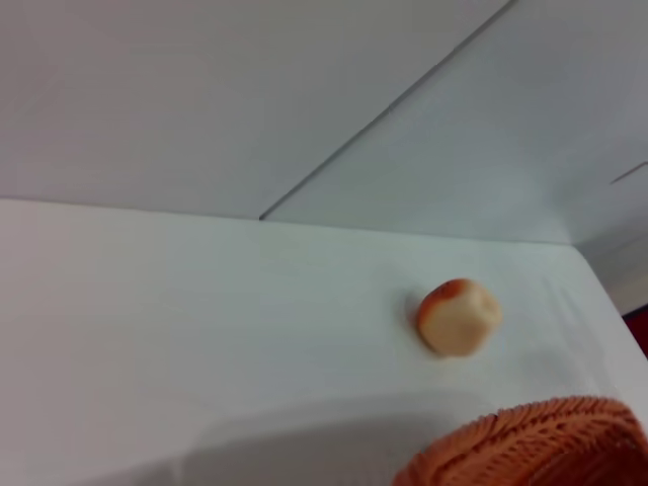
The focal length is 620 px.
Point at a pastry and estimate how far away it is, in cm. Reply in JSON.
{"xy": [460, 316], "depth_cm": 45.2}
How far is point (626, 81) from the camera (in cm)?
41.8
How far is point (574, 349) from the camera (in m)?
0.65
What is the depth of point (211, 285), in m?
0.35
